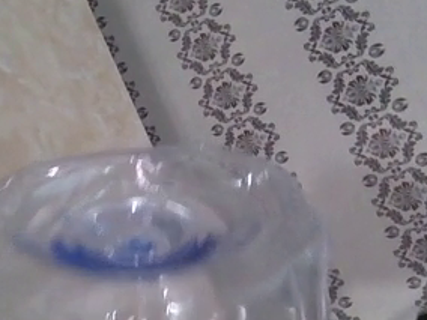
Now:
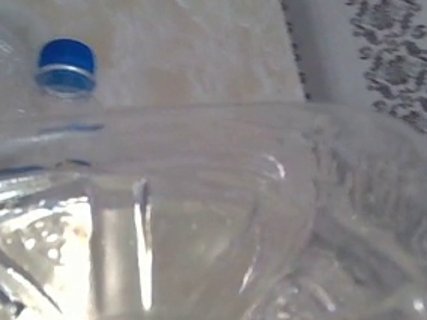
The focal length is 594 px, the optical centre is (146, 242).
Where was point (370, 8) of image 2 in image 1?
[192, 42]
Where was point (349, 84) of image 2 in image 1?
[187, 113]
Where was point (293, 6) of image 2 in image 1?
[125, 47]
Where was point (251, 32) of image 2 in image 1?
[83, 82]
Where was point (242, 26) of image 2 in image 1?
[72, 78]
